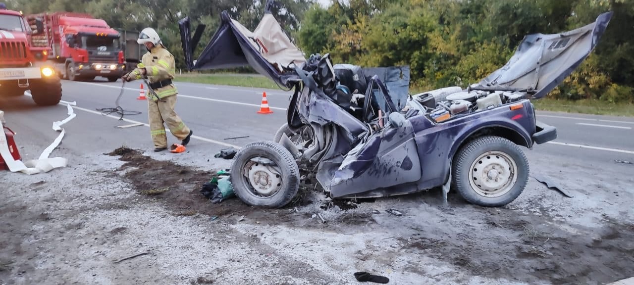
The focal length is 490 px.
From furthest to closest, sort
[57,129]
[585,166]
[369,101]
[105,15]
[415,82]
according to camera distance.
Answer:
1. [105,15]
2. [415,82]
3. [57,129]
4. [585,166]
5. [369,101]

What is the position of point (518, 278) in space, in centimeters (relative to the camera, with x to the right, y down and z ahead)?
(131, 89, 317)

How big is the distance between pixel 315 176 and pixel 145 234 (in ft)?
5.42

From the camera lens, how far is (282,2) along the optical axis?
41.4 metres

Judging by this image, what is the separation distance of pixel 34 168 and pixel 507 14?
15.9 meters

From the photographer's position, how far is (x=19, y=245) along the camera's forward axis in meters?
3.77

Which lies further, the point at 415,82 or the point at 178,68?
the point at 178,68

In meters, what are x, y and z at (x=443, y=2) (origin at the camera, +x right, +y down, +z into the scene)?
(5.42, -6.02, 20.95)

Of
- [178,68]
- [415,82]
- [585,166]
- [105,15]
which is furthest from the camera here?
[105,15]

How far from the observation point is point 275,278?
320cm

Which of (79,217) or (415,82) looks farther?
(415,82)

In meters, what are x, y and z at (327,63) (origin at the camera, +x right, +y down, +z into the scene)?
(0.10, -0.75, 4.60)

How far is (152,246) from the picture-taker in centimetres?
373

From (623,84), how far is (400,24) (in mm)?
8607

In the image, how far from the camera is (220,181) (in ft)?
16.2

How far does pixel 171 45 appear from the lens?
3769 centimetres

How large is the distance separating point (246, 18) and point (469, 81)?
997 inches

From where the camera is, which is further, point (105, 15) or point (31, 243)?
point (105, 15)

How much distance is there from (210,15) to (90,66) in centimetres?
2140

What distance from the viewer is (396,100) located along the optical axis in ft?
15.1

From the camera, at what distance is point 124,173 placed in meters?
5.97

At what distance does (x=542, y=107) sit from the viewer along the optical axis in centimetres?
1372

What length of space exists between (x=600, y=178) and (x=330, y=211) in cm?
326
